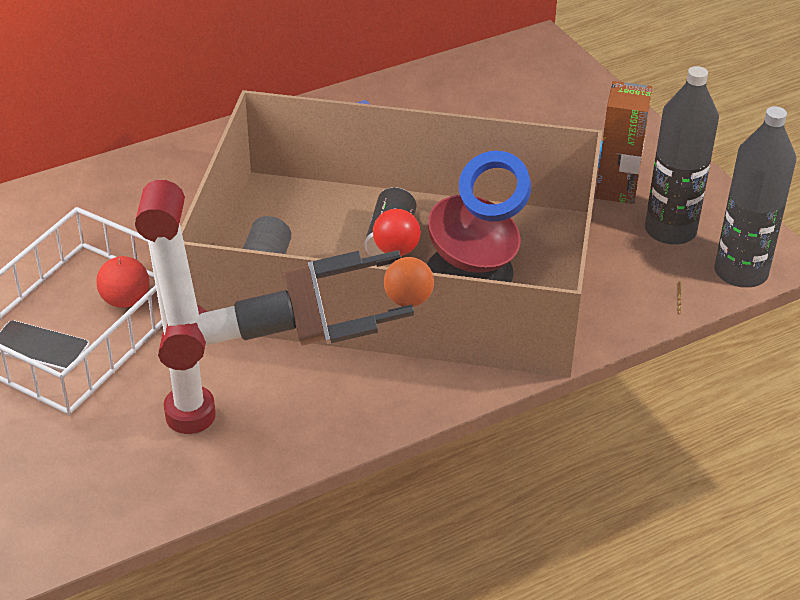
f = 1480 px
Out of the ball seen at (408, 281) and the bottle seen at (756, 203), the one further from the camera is the bottle.
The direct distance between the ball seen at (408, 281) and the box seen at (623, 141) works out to 0.67 meters.
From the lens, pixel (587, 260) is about 2.41 meters away.
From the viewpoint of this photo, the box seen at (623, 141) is 2.44 meters away.
